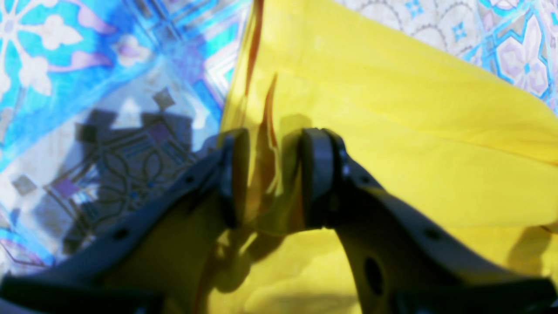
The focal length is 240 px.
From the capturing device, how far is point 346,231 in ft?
0.300

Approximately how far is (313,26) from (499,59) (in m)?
0.138

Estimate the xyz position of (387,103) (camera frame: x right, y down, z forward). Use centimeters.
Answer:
(5.7, -3.1, 12.9)

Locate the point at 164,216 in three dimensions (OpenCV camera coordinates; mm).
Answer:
(-34, 16, 67)

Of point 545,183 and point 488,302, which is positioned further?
point 545,183

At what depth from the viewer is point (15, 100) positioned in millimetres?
92

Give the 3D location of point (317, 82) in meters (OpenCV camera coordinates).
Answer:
(0.017, -0.039, 0.119)

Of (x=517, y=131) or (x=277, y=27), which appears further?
(x=517, y=131)

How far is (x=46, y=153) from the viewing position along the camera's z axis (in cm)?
9.8

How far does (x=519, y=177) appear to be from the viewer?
0.522 ft

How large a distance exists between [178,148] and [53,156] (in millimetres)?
50

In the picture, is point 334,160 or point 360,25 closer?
point 334,160

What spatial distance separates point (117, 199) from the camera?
0.109 meters

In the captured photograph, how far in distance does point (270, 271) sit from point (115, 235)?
0.082 metres

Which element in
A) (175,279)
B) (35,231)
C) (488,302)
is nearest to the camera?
(488,302)

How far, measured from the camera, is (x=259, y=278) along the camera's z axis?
0.403 ft

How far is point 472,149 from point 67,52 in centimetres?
21.6

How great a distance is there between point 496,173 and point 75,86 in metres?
0.237

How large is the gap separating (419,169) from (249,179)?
10.1 centimetres

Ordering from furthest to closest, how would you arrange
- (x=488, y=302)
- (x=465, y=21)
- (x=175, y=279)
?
(x=465, y=21) > (x=175, y=279) > (x=488, y=302)

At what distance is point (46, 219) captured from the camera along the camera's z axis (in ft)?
0.338

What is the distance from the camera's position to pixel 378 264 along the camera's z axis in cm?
7.3

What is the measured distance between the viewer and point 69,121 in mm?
98
